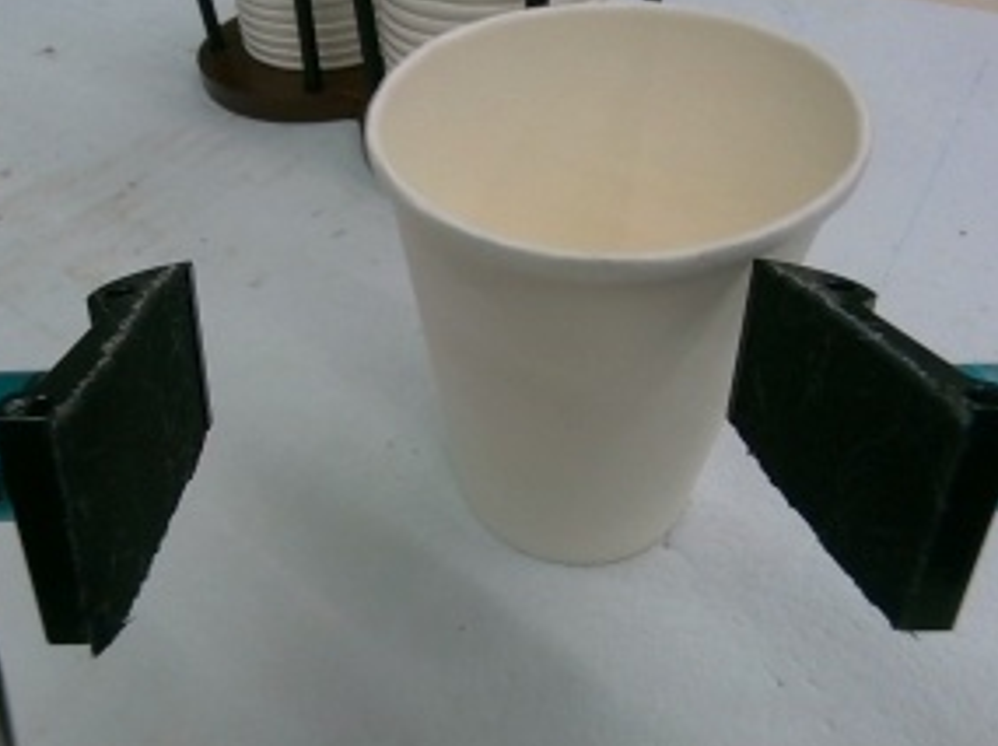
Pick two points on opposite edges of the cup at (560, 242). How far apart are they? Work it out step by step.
Actual span ~ 9.2 cm
Endpoints: (452, 451), (682, 10)
Apparent span = sqrt((682 - 452)**2 + (451 - 10)**2) = 497 px
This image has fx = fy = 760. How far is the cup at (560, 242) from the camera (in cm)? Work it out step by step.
Distance = focal length * actual span / apparent span = 760 * 9.2 / 497 = 14.1 cm
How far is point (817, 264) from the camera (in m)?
0.22
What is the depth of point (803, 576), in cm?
15.5
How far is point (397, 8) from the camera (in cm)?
23.7
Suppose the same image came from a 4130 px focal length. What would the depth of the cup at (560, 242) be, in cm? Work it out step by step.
Distance = focal length * actual span / apparent span = 4130 * 9.2 / 497 = 76.5 cm
